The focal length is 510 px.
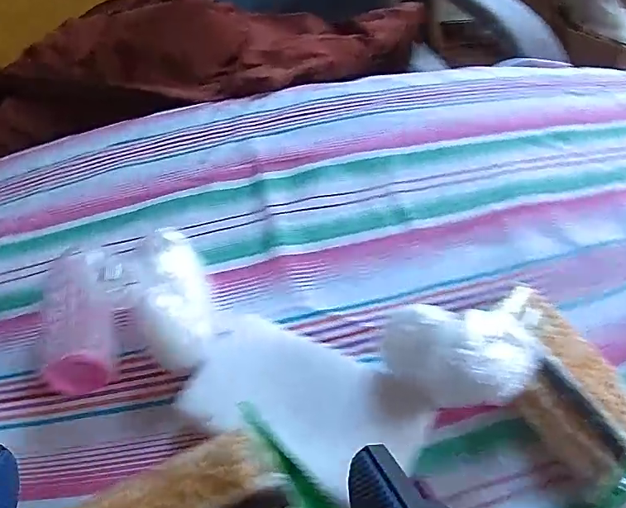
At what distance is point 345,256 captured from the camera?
0.273m

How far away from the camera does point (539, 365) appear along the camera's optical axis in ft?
0.668

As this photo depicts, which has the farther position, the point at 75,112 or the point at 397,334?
the point at 75,112

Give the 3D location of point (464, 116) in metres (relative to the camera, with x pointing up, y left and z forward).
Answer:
(0.102, -0.116, 0.358)

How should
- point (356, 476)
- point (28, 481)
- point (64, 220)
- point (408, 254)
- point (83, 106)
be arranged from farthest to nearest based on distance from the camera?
point (83, 106) → point (64, 220) → point (408, 254) → point (28, 481) → point (356, 476)

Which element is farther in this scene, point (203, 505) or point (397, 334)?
point (397, 334)

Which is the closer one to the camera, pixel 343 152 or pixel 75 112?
pixel 343 152

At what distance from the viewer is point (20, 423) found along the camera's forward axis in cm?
20.6

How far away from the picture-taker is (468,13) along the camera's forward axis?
0.574 m

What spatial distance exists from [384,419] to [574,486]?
3.74 inches

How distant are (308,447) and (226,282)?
10.7cm

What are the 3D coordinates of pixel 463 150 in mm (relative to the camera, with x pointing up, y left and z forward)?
(70, -104, 331)

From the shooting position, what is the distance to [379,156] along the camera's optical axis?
32.8cm

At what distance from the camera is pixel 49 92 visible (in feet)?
1.389

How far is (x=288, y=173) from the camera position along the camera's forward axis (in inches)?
12.54

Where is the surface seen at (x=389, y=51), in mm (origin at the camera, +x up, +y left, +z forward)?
(211, -89, 505)

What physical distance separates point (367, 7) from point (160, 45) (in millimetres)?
523

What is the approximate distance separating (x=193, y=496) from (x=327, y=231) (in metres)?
0.165

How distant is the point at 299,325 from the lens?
0.800ft

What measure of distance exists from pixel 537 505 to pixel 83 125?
17.65 inches

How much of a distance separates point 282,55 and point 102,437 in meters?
0.379

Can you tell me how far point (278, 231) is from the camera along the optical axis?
0.933ft

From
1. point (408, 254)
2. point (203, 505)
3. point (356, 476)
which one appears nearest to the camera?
point (356, 476)
